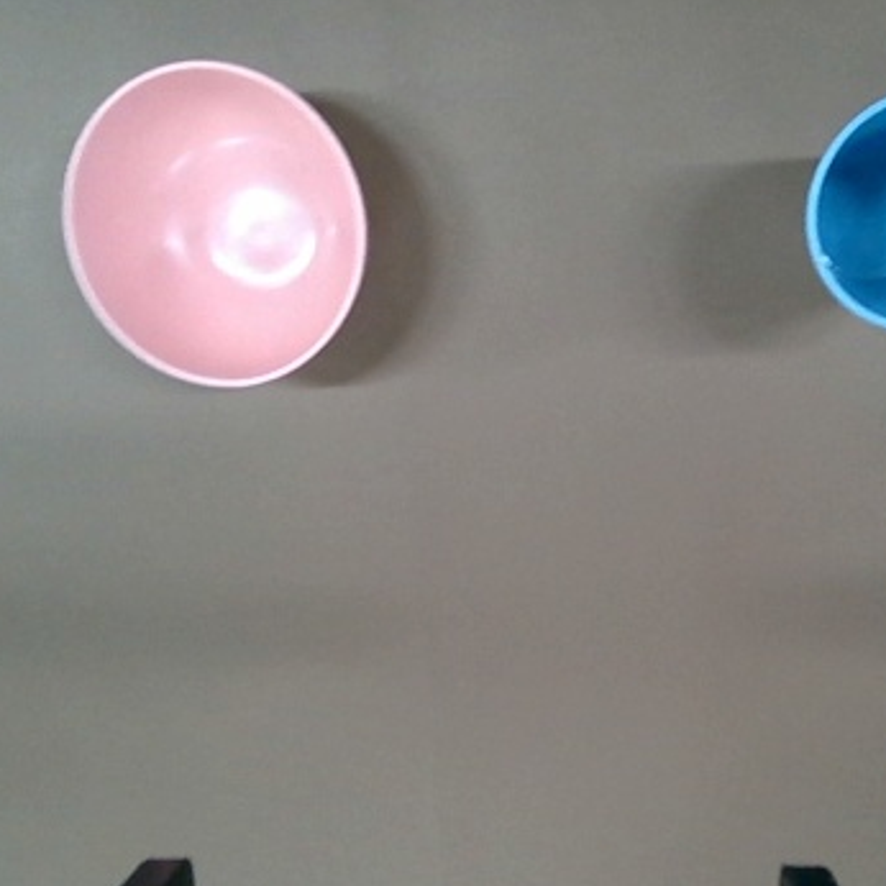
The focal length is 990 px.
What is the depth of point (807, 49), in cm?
43.0
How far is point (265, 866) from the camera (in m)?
0.57
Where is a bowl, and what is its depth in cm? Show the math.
Position in the image: (211, 201)
Edges: (213, 62), (213, 385)
Apparent size = 385 − 62 = 323 px
Actual size ≈ 13.7 cm
Depth = focal length × actual size ÷ apparent size = 990 × 13.7 ÷ 323 = 42.0 cm
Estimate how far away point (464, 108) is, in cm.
45.2
